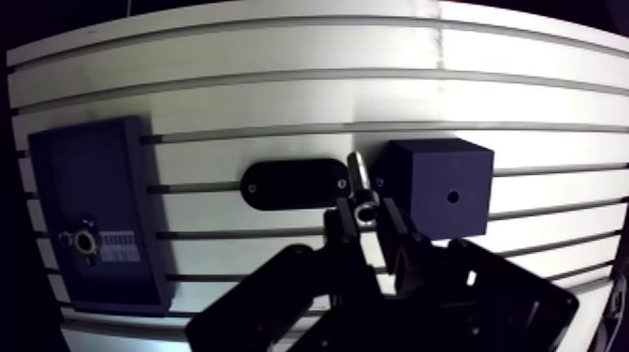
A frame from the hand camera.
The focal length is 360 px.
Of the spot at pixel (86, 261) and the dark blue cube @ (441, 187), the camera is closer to the dark blue cube @ (441, 187).
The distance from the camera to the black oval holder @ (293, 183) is three hundred twenty-five millimetres.
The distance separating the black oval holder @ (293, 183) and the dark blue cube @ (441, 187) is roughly one hundred thirty millimetres.
